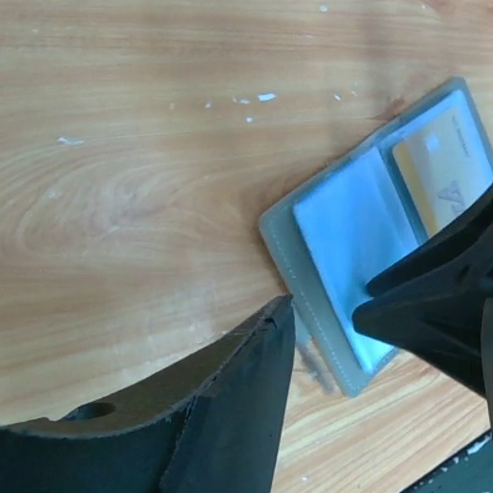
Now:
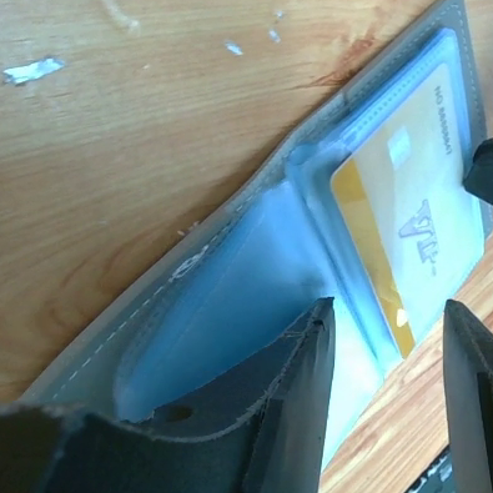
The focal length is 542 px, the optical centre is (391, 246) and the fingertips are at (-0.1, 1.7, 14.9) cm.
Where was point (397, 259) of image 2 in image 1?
[438, 209]
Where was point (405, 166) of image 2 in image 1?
[437, 156]
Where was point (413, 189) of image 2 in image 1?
[444, 171]
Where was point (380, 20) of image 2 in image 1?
[406, 91]
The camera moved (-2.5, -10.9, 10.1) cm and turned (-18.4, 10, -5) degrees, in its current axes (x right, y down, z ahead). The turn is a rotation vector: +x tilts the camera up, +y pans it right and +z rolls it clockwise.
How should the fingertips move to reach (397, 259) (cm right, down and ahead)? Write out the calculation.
Match in image 1: (438, 209)
Lens distortion: small
With the camera's turn undone = (438, 209) rotated by (18.4, -10, 5) degrees = (354, 24)
Disparity in y = 24 - 259 = -235 px
Pixels from centre = 24 - 246 = -222 px
Depth = (focal length * move down - pixels from centre * move ahead) / disparity = (542 * (-10.9) - (-222) * 10.1) / (-235) = (-5907.8 - (-2242.2)) / (-235) = -3665.6 / (-235) = 15.6 cm
Right of the camera = (x - centre x) * depth / focal length = (397 - 391) * 15.6 / 542 = 0.2 cm
Down from the camera = (y - centre y) * depth / focal length = (259 - 246) * 15.6 / 542 = 0.4 cm
From the fingertips = (right, down, depth) - fingertips = (0.2, 0.4, 15.6) - (-0.1, 1.7, 14.9) = (0.3, -1.3, 0.7) cm
Between the fingers? maybe
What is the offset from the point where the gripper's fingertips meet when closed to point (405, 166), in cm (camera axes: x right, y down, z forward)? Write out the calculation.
Match in image 1: (437, 156)
Lens distortion: small
With the camera's turn undone = (437, 156) rotated by (18.4, -10, 5) degrees = (358, -39)
Disparity in y = -39 - 166 = -205 px
Pixels from centre = -39 - 246 = -285 px
Depth = (focal length * move down - pixels from centre * move ahead) / disparity = (542 * (-10.9) - (-285) * 10.1) / (-205) = (-5907.8 - (-2878.5)) / (-205) = -3029.3 / (-205) = 14.8 cm
Right of the camera = (x - centre x) * depth / focal length = (405 - 391) * 14.8 / 542 = 0.4 cm
Down from the camera = (y - centre y) * depth / focal length = (166 - 246) * 14.8 / 542 = -2.2 cm
From the fingertips = (right, down, depth) - fingertips = (0.4, -2.2, 14.8) - (-0.1, 1.7, 14.9) = (0.5, -3.9, -0.1) cm
Between the fingers? no
